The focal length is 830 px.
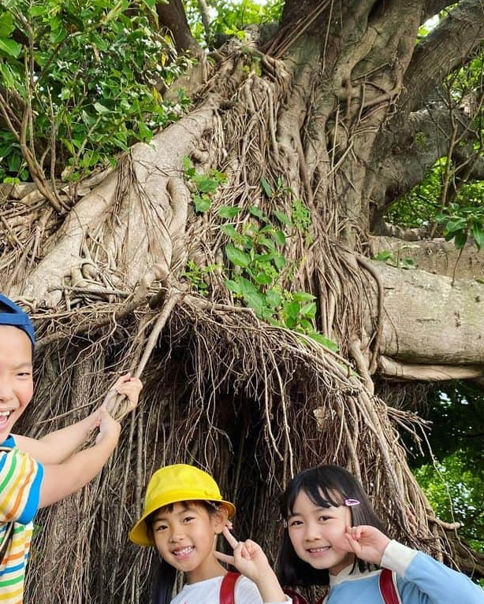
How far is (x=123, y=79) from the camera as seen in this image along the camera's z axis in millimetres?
3355

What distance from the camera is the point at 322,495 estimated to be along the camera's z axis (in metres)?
2.17

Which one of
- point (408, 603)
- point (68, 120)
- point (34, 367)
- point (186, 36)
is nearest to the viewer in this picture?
point (408, 603)

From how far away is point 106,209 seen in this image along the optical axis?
3.32 m

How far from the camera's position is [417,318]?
4155 mm

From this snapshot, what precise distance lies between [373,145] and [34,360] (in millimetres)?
2979

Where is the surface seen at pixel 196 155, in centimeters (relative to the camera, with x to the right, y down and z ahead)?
(-20, -66, 373)

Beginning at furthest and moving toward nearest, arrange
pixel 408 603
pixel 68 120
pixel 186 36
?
pixel 186 36
pixel 68 120
pixel 408 603

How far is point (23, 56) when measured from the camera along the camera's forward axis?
303 centimetres

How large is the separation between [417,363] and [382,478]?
161cm

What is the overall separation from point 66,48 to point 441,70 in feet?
9.89

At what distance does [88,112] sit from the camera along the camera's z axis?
3.31 meters

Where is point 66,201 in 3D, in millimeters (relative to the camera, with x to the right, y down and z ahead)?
(-710, -405, 3337)

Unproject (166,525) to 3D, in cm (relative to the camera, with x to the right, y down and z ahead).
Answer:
(-21, 62, 230)

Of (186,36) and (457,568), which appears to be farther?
(186,36)

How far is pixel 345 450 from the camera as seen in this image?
8.98 feet

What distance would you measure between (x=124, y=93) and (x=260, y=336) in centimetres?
131

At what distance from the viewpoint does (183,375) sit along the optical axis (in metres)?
2.96

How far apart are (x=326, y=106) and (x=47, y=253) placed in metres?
2.12

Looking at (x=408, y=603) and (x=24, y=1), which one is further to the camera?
(x=24, y=1)

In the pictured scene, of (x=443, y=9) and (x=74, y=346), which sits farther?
(x=443, y=9)

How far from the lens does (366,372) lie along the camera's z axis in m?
3.44

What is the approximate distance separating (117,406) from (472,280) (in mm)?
2862
